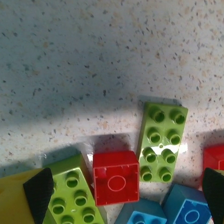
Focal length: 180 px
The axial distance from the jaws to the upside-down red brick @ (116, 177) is 24 millimetres.
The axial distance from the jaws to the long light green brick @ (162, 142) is 47 millimetres.
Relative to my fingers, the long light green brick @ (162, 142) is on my right.
